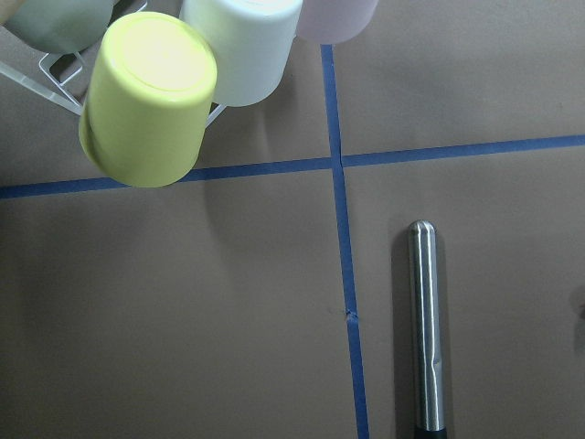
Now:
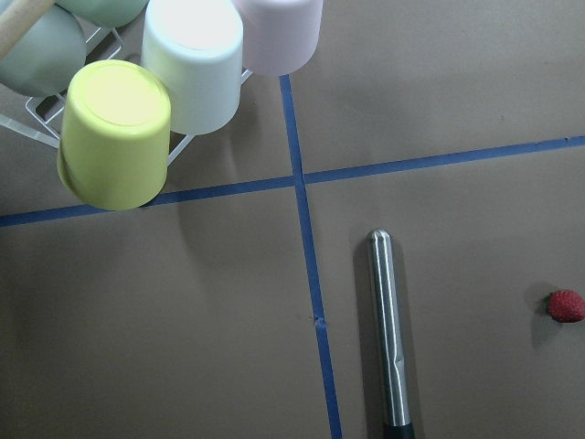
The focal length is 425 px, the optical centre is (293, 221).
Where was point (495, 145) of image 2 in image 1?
[551, 135]
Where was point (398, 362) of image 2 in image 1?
[436, 363]
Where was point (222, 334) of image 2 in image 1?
[247, 325]
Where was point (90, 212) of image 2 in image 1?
[108, 187]
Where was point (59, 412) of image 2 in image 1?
[68, 400]
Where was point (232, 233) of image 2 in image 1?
[262, 217]
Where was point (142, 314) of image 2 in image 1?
[161, 299]
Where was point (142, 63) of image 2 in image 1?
[183, 18]
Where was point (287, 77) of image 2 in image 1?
[330, 47]
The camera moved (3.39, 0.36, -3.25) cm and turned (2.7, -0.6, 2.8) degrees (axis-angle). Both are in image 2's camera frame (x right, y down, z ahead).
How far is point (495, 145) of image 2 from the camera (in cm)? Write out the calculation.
Match in image 1: (551, 135)
Lens distortion: small
With the camera's turn undone = (551, 135) rotated by (-2.7, 0.6, -2.8) degrees = (551, 143)
Disparity in x = 551 - 495 = 56 px
Pixels from centre = 551 - 293 = 258 px
Depth = (focal length * move right - pixels from centre * move ahead) / disparity = (425 * 3.39 - 258 * (-3.25)) / 56 = (1440.75 - (-838.5)) / 56 = 2279.25 / 56 = 40.7 cm
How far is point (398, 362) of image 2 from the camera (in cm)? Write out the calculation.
Match in image 1: (436, 363)
Lens distortion: small
With the camera's turn undone = (436, 363) rotated by (-2.7, 0.6, -2.8) degrees = (451, 379)
Disparity in x = 451 - 398 = 53 px
Pixels from centre = 451 - 293 = 158 px
Depth = (focal length * move right - pixels from centre * move ahead) / disparity = (425 * 3.39 - 158 * (-3.25)) / 53 = (1440.75 - (-513.5)) / 53 = 1954.25 / 53 = 36.9 cm
